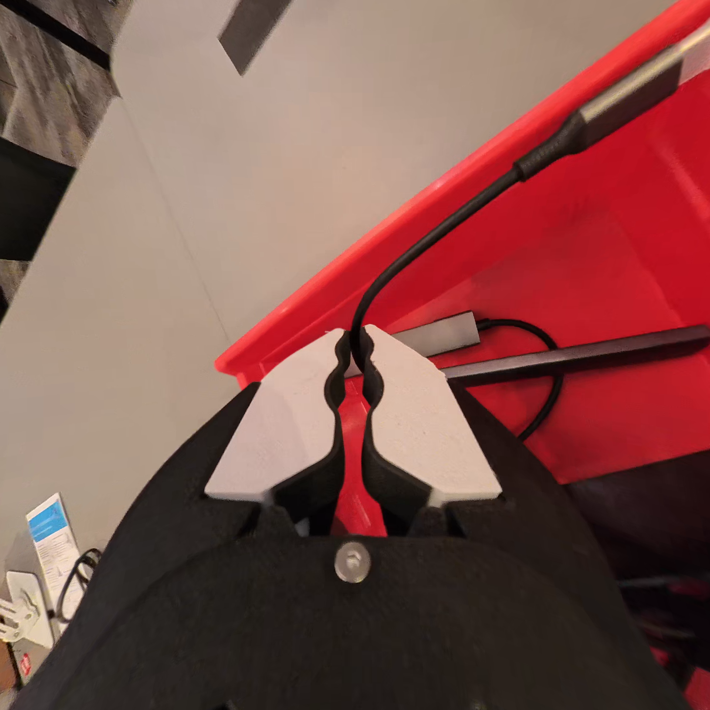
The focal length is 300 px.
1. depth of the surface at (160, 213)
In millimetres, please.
338mm
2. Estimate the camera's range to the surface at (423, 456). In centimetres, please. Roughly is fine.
7cm
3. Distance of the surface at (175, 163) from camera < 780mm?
yes
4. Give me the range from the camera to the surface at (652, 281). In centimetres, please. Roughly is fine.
15cm
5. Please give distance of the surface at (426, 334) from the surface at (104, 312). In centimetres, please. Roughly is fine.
46cm
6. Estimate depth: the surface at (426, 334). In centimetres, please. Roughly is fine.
19cm
